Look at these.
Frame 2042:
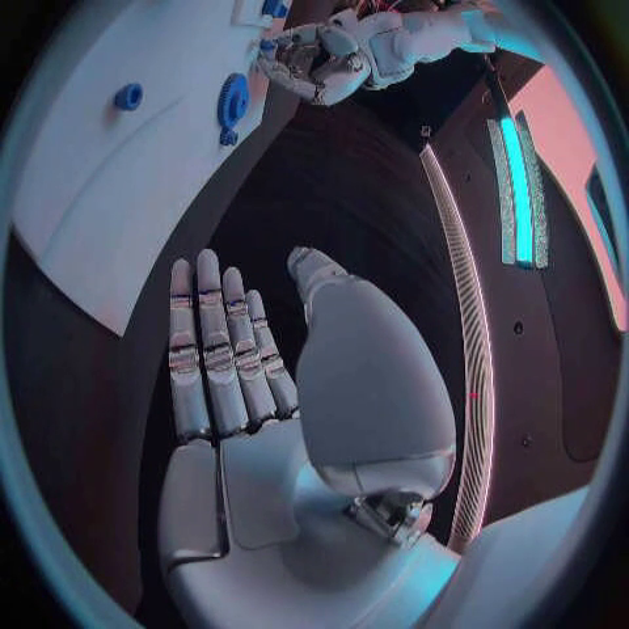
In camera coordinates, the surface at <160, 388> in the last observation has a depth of 8.6 inches.
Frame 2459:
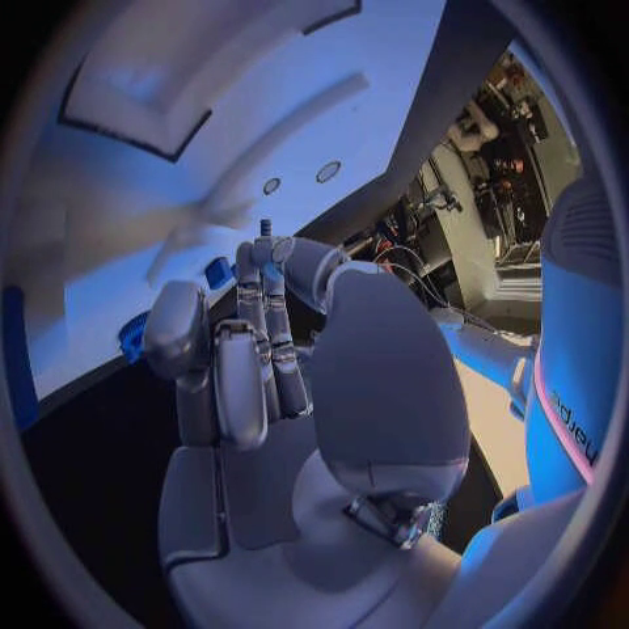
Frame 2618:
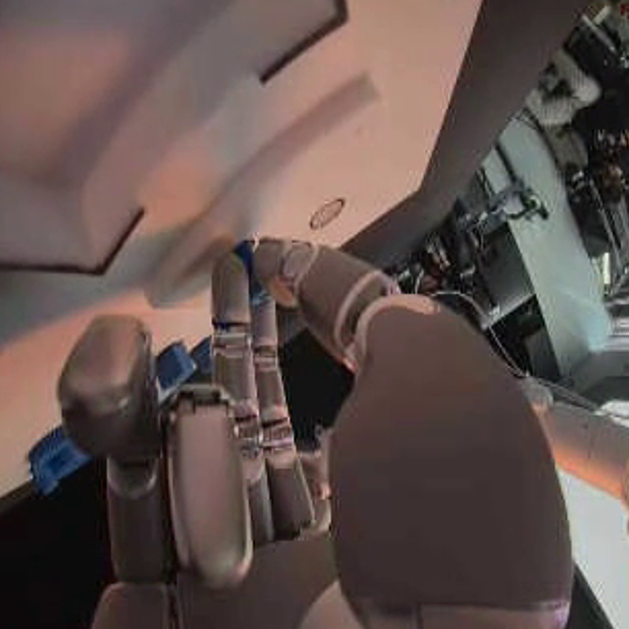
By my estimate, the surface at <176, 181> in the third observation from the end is 5.3 inches from the camera.
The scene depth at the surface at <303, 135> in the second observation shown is 3.0 inches.
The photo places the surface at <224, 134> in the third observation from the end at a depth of 6.9 inches.
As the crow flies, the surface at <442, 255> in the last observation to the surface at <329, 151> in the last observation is 23.0 inches.
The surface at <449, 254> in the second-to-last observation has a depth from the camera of 48.0 inches.
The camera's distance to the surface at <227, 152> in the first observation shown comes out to 8.6 inches.
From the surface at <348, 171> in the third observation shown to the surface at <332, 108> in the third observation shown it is 1.7 inches.
